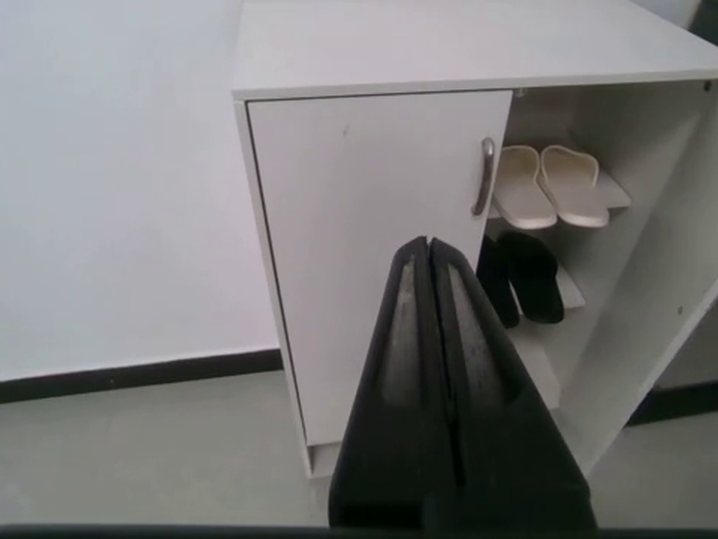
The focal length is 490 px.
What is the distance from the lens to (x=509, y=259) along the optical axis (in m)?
0.899

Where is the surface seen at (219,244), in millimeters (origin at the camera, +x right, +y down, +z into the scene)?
(-257, -46, 929)

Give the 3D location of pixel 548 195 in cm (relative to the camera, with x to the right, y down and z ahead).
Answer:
(27.1, -10.6, 69.0)

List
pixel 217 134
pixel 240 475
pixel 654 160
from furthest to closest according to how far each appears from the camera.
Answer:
pixel 240 475
pixel 217 134
pixel 654 160

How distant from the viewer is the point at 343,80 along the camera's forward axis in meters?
0.440

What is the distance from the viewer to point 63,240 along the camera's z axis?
0.880m

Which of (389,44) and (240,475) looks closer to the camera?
(389,44)

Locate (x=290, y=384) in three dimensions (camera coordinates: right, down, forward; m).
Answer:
(-0.098, 0.166, 0.724)

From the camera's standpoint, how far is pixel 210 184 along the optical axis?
84.2 centimetres

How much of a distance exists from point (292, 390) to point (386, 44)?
0.487 meters

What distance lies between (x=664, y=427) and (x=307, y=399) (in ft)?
2.892

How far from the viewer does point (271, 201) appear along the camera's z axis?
506 millimetres

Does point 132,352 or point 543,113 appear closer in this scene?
point 543,113

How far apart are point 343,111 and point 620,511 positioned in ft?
3.324

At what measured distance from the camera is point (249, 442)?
107.3 cm

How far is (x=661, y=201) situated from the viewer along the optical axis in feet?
2.082

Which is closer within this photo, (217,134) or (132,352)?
(217,134)

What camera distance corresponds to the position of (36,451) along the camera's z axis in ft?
3.519

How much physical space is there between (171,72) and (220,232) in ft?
0.949

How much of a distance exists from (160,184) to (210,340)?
40.6cm

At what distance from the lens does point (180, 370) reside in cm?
114.2

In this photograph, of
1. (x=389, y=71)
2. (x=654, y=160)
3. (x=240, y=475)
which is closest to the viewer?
(x=389, y=71)

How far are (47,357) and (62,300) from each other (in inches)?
7.36
